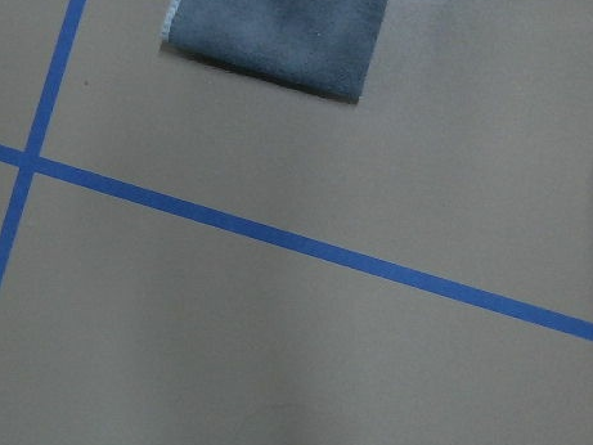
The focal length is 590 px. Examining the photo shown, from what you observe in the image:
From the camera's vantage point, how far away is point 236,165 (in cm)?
35.8

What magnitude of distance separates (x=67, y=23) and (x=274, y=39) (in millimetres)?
130

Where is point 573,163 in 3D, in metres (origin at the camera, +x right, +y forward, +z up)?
(0.162, 0.356, 0.035)

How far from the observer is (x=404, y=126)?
356mm

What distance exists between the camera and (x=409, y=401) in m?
0.36

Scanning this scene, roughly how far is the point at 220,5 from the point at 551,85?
0.20 m

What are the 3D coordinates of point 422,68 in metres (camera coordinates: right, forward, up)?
(0.075, 0.355, 0.092)

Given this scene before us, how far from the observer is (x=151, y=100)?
0.36 m

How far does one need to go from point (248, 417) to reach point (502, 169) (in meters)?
0.21

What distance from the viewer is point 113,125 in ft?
1.18

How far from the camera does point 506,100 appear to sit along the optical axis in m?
0.35

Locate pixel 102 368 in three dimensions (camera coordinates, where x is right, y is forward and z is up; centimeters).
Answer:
(-11.9, 36.5, -9.0)

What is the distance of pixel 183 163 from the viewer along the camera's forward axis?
359 millimetres

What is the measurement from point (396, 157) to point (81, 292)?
0.21 m

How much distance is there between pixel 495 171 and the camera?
35.6cm

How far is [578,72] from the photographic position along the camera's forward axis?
1.160 feet

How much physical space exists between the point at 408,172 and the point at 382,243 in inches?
1.77

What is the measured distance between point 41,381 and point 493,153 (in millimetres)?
307
